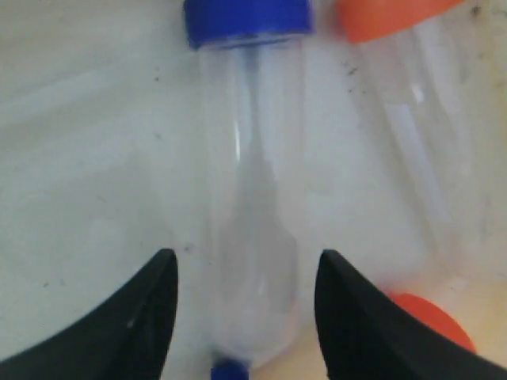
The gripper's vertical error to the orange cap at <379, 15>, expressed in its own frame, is 0.07 m up.
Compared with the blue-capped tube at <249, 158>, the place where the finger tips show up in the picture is lower.
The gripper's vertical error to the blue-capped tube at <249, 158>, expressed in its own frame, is 0.03 m up.
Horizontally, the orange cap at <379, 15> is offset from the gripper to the right.
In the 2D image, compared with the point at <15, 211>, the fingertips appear lower.
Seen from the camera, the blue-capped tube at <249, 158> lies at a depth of 0.13 m.
